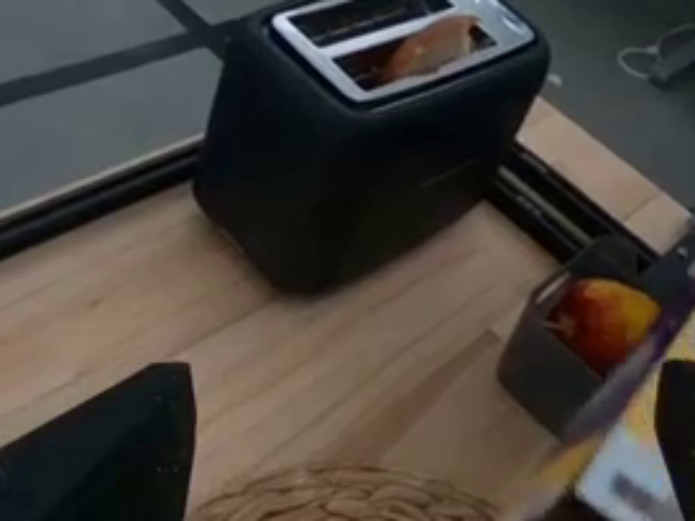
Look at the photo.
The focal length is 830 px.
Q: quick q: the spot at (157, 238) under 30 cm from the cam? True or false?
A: false
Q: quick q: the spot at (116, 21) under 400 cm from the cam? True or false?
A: true
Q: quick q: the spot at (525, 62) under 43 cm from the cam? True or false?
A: false
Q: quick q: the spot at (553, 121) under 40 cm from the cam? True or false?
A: false
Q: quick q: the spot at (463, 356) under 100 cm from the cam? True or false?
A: true
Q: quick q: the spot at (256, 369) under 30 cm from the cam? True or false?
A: false
